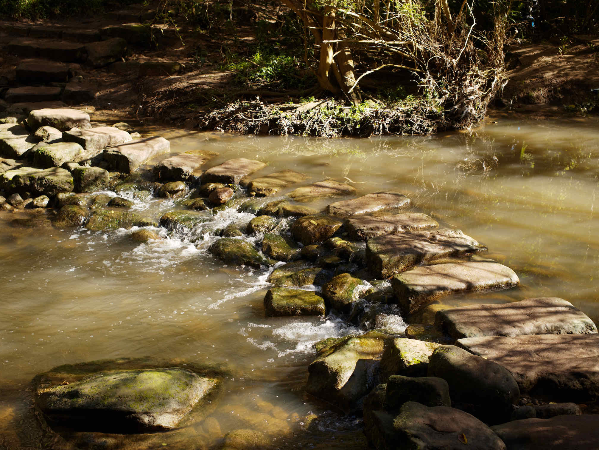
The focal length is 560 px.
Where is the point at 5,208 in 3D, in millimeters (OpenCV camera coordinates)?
(-3761, -211, 7119)

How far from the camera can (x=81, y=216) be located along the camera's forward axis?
6722mm

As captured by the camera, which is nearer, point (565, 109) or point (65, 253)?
point (65, 253)

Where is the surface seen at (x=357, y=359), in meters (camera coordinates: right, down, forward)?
(0.37, 0.84, 3.49)

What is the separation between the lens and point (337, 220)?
5.75m

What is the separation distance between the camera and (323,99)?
32.9 ft

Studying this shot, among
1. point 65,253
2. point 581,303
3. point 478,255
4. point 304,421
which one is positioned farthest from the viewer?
point 65,253

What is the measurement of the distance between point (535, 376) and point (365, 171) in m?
4.76

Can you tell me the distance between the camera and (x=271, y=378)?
12.1 ft

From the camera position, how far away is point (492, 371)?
2.87 meters

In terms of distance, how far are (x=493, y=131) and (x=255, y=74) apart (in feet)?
15.0

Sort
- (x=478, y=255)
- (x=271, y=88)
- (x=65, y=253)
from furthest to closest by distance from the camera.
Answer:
1. (x=271, y=88)
2. (x=65, y=253)
3. (x=478, y=255)

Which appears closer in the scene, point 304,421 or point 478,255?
point 304,421

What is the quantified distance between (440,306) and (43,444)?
2.69 meters

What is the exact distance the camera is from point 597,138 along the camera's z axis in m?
8.63

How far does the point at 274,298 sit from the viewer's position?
4.51 m

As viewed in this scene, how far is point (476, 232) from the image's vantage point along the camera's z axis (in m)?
5.44

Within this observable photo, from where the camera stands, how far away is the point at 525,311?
3678mm

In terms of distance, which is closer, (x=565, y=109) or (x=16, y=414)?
(x=16, y=414)

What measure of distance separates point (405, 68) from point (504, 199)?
479 cm

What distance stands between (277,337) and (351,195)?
109 inches

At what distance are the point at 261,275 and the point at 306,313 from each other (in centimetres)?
96

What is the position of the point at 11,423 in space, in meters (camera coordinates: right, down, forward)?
(-1.68, 1.15, 3.22)
